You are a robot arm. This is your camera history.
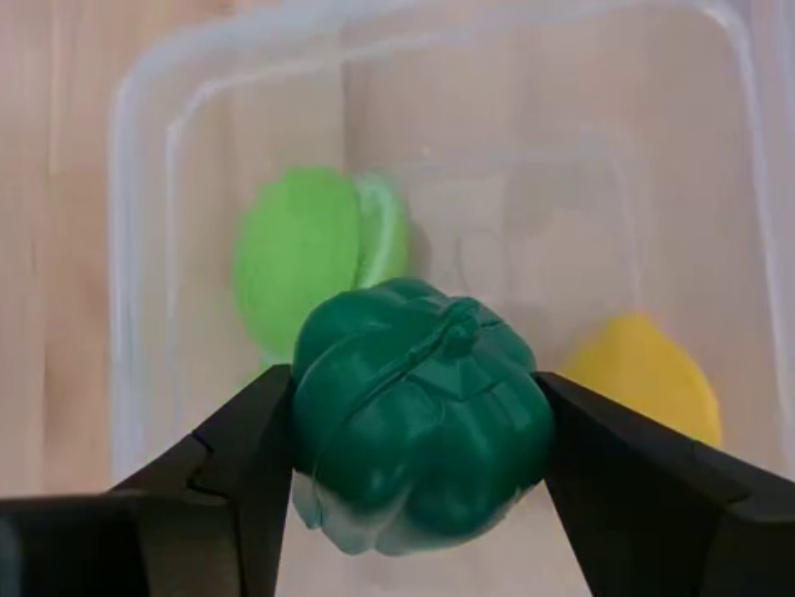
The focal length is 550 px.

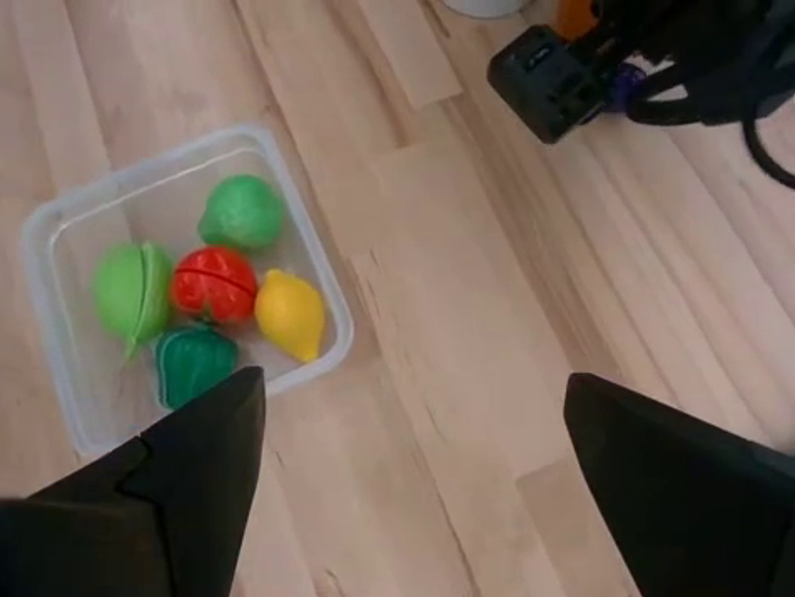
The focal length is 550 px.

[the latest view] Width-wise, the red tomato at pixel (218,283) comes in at 50 mm.
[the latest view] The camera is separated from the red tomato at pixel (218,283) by 328 mm.
